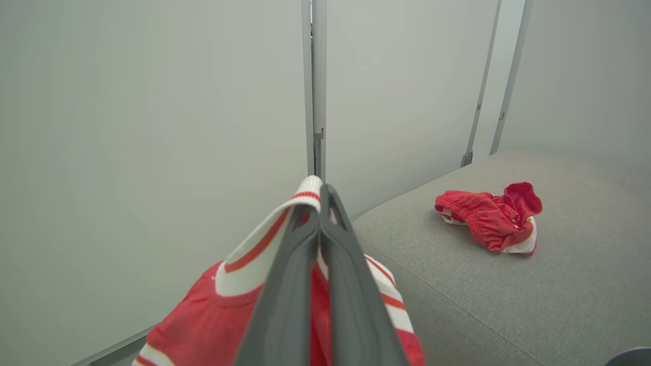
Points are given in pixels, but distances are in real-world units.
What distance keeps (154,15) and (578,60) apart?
1523 millimetres

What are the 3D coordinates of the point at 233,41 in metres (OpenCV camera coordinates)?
(-0.202, -0.294, 0.542)

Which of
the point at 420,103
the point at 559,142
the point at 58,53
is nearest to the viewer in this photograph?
the point at 58,53

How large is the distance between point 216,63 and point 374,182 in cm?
70.8

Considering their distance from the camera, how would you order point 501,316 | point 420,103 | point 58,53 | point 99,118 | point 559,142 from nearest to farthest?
point 501,316 → point 58,53 → point 99,118 → point 420,103 → point 559,142

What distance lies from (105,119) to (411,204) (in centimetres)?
67.3

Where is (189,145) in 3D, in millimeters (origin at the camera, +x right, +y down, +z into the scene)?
(-304, -67, 554)

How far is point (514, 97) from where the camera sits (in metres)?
1.273

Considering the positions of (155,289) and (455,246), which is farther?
(155,289)

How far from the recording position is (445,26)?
95.9 centimetres

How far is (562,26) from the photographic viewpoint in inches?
40.19

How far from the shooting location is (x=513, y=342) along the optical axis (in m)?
0.320

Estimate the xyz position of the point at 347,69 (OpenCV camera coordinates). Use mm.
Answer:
(68, -319, 750)

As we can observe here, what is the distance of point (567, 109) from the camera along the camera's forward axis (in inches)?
42.68

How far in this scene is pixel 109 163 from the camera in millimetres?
471

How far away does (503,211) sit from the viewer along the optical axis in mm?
442

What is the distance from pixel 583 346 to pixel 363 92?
75.1cm

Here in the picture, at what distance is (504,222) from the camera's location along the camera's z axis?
1.387 ft

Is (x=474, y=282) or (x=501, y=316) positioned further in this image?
(x=474, y=282)

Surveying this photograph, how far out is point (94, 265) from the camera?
505 millimetres

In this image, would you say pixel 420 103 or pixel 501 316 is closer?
pixel 501 316

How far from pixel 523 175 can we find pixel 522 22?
2.938 feet

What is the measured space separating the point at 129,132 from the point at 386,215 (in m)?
0.567
